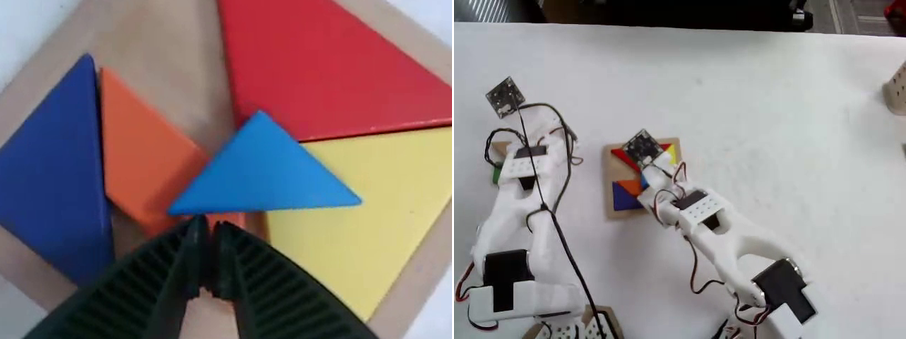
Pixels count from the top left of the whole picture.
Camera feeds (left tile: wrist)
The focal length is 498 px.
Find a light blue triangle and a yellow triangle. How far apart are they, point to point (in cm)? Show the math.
Light blue triangle: at (264, 178), depth: about 12.9 cm
Yellow triangle: at (387, 202), depth: about 13.5 cm
Gap across the image: about 3.4 cm
Depth gap = 13.5 - 12.9 = 0.6 cm
Total distance = sqrt(gap across the image^2 + depth gap^2) = sqrt(3.4^2 + 0.6^2) = 3.5 cm
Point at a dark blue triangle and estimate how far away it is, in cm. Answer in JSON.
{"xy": [47, 175], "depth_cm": 12.8}
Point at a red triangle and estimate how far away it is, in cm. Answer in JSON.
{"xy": [308, 46], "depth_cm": 14.0}
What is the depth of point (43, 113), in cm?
13.1
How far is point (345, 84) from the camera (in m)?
0.139
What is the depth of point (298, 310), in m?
0.094
